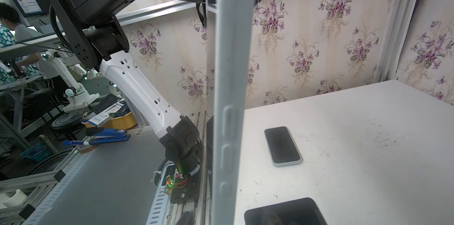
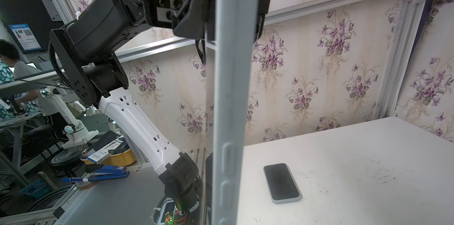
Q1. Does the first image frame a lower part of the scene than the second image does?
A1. yes

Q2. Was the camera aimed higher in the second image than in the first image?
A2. yes

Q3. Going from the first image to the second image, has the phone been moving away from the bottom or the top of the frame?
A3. the top

